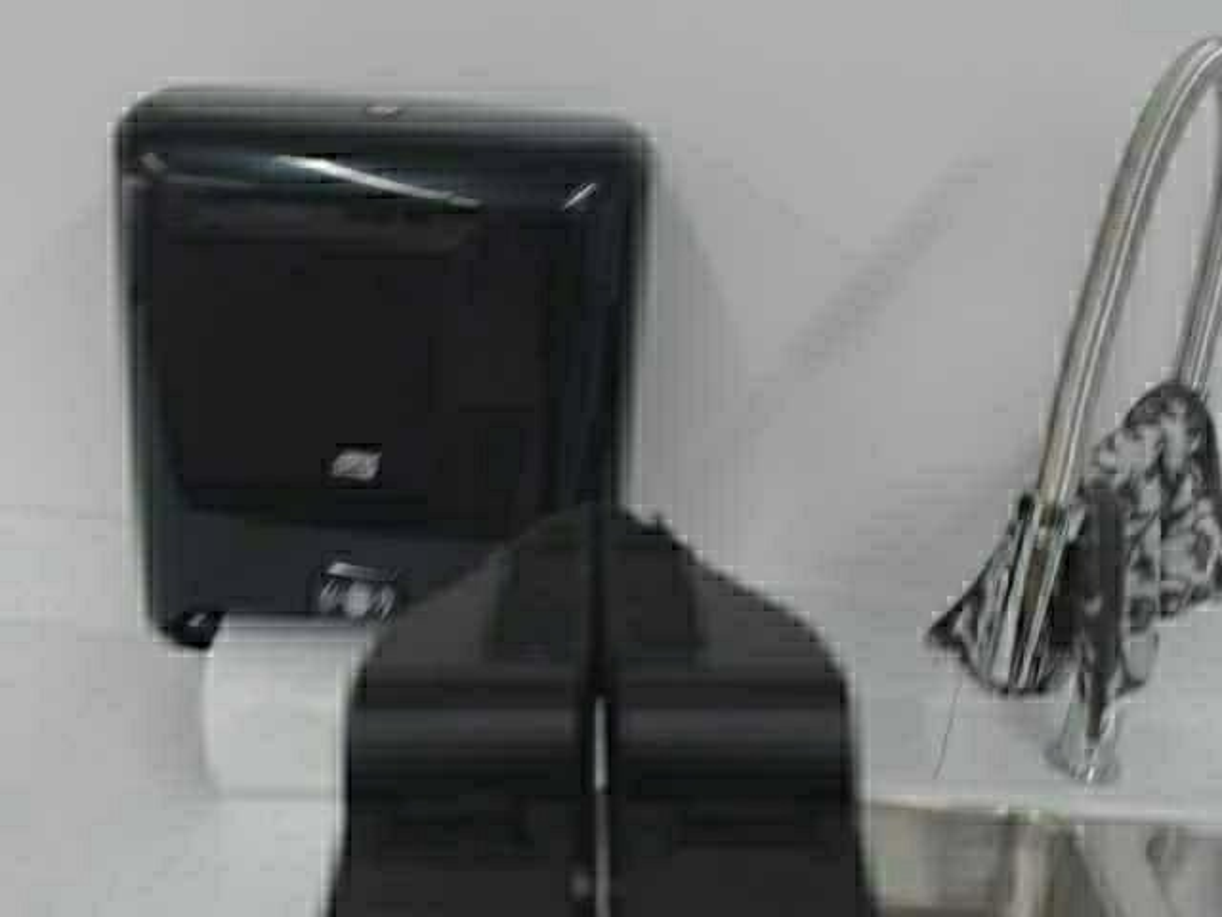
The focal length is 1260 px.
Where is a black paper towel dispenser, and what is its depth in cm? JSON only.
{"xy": [379, 291], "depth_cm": 70.1}
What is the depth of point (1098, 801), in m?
0.899
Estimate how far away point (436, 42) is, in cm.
81.3
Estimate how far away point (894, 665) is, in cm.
97.4
